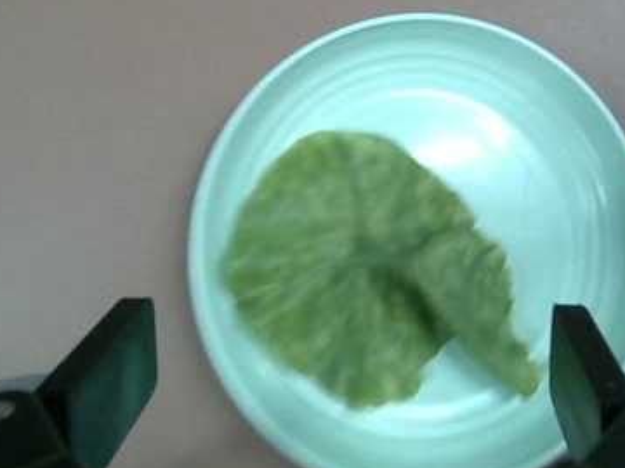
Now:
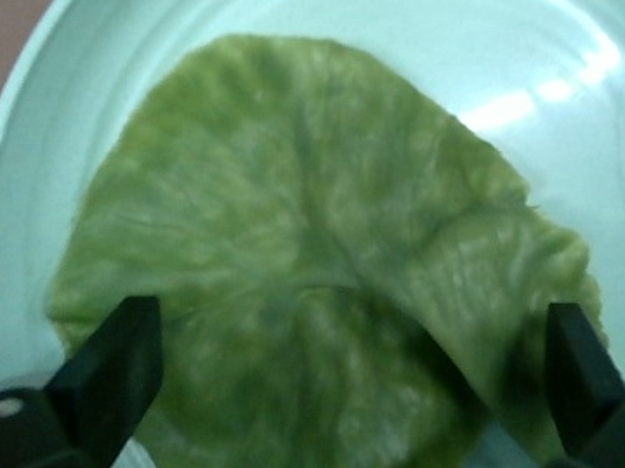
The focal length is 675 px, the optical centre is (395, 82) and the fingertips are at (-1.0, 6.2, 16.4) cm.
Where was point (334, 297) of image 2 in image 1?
[370, 272]
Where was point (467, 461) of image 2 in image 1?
[432, 364]
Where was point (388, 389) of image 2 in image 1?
[394, 321]
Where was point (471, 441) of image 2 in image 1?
[436, 350]
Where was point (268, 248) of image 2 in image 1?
[335, 244]
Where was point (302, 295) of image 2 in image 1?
[353, 270]
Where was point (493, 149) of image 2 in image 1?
[457, 197]
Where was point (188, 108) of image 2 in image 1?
[294, 168]
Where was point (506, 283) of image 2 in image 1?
[462, 267]
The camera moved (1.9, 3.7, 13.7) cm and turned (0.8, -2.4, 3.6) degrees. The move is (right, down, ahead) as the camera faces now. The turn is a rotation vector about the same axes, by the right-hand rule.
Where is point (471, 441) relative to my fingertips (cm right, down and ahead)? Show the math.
Match in image 1: (436, 350)
Lens distortion: small
Without the rotation = (436, 350) rotated by (-0.8, 2.4, -3.6) degrees = (482, 358)
Disparity in y = 358 - 441 = -83 px
Pixels from centre = 358 - 82 = 276 px
Depth = (focal length × move down - pixels from centre × move ahead) / disparity = (675 × 3.7 - 276 × 13.7) / (-83) = (2497.5 - 3781.2) / (-83) = -1283.7 / (-83) = 15.5 cm
Right of the camera = (x - centre x) × depth / focal length = (471 - 395) × 15.5 / 675 = 1.7 cm
Down from the camera = (y - centre y) × depth / focal length = (441 - 82) × 15.5 / 675 = 8.2 cm
From the fingertips = (right, down, depth) - fingertips = (1.7, 8.2, 15.5) - (-1.0, 6.2, 16.4) = (2.7, 2.0, -0.9) cm
Would closing now pinch that exact spot? no
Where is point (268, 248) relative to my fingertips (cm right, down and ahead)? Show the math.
Match in image 1: (335, 244)
Lens distortion: small
Without the rotation = (335, 244) rotated by (-0.8, 2.4, -3.6) degrees = (374, 256)
Disparity in x = 374 - 268 = 106 px
Pixels from centre = 374 - 395 = -21 px
Depth = (focal length × move right - pixels from centre × move ahead) / disparity = (675 × 1.9 - (-21) × 13.7) / 106 = (1282.5 - (-287.7)) / 106 = 1570.2 / 106 = 14.8 cm
Right of the camera = (x - centre x) × depth / focal length = (268 - 395) × 14.8 / 675 = -2.8 cm
Down from the camera = (y - centre y) × depth / focal length = (248 - 82) × 14.8 / 675 = 3.6 cm
From the fingertips = (right, down, depth) - fingertips = (-2.8, 3.6, 14.8) - (-1.0, 6.2, 16.4) = (-1.8, -2.6, -1.6) cm
Would closing now pinch that exact spot? no
